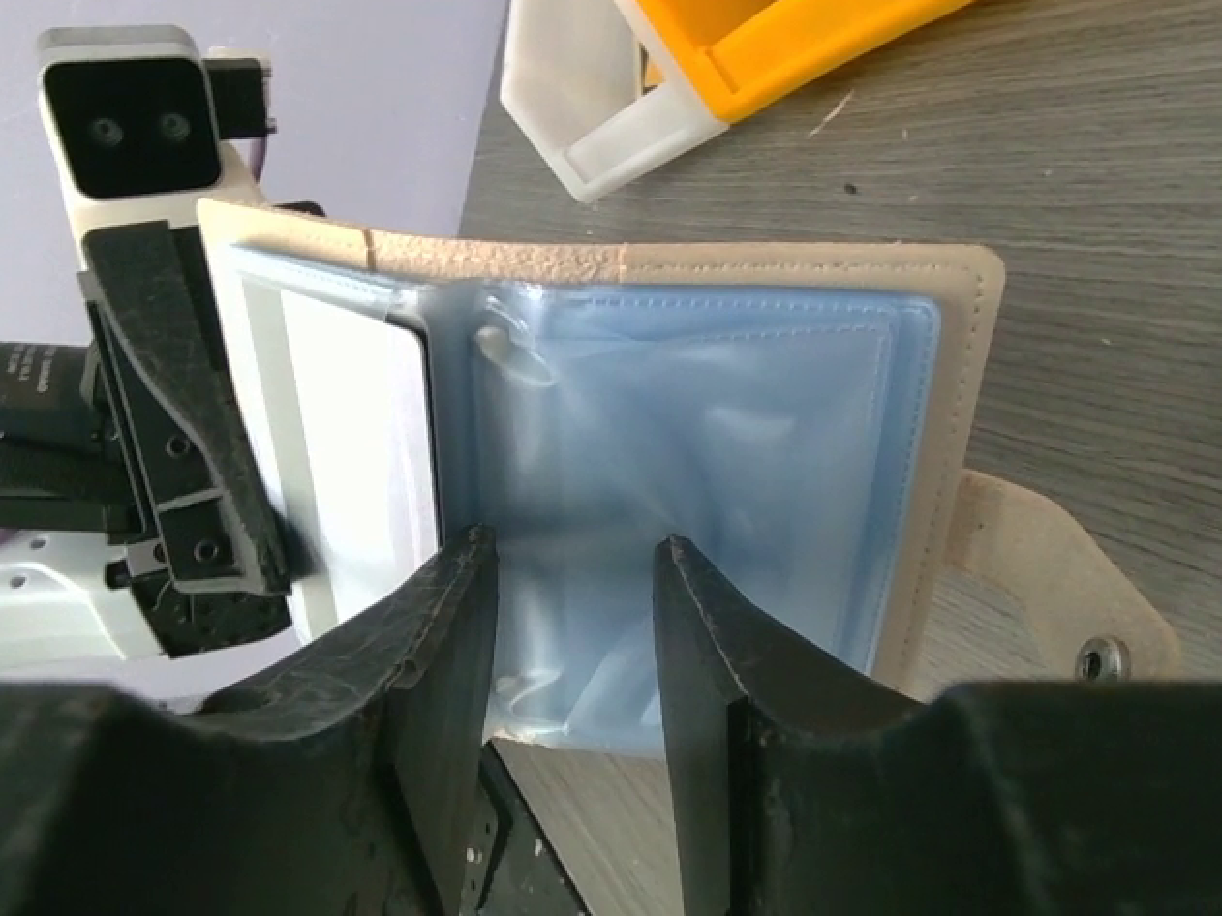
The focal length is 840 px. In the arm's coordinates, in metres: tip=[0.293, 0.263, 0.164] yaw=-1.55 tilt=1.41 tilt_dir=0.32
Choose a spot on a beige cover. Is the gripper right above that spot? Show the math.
Beige cover: at (1027, 549)
Going straight down, the gripper lands at: (572, 548)
Offset right in the image ~ 0.050 m
Offset up in the image ~ -0.003 m
Image right, in the arm's axes = (cos(yaw), sin(yaw)) = (cos(-1.55), sin(-1.55)) = (0.021, -1.000)
Image up, in the arm's axes = (-sin(yaw), cos(yaw)) = (1.000, 0.021)
Move = offset right * image right + offset up * image up = 0.050 * (0.021, -1.000) + (-0.003) * (1.000, 0.021) = (-0.002, -0.050) m
New position = tip + move = (0.293, 0.263) + (-0.002, -0.050) = (0.291, 0.213) m
Distance to move = sqrt((-0.002)**2 + (-0.050)**2) = 0.050 m
Lined up (within 0.02 m)? 0.050 >= 0.02, so no
